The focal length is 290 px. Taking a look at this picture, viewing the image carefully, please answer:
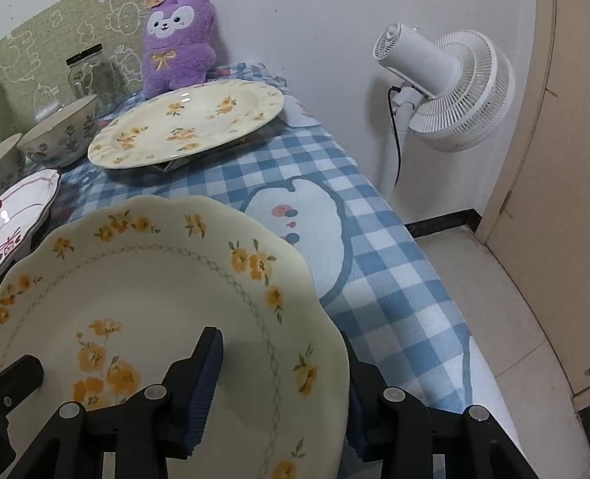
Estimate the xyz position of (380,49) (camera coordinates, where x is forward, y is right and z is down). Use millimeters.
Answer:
(459, 168, -363)

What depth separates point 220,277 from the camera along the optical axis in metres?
0.135

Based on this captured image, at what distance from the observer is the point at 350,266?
0.157m

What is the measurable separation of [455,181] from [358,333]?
1.053 meters

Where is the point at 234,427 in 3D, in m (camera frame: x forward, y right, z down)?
(0.093, -0.022, 0.071)

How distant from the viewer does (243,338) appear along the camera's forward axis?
116mm

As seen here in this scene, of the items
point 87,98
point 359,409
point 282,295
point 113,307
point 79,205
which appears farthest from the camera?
point 87,98

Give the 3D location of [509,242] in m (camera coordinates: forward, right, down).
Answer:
(0.949, 0.863, -0.009)

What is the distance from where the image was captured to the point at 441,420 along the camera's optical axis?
66 millimetres

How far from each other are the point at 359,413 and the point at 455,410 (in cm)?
6.4

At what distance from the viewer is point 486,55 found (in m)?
0.369

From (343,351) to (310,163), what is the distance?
17.1cm

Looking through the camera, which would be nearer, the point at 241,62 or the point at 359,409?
the point at 359,409

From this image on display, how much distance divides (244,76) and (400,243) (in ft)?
1.365

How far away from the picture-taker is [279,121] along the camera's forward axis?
0.293 meters

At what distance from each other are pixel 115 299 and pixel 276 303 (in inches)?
3.71

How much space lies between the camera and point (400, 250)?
0.536 feet

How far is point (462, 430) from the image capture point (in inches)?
2.37

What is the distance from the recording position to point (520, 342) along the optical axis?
0.789 m

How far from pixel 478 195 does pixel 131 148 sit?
4.068 ft

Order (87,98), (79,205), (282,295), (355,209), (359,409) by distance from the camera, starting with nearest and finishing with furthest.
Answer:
(359,409)
(282,295)
(355,209)
(79,205)
(87,98)

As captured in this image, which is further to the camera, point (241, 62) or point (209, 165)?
point (241, 62)

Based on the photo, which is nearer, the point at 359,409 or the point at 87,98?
the point at 359,409
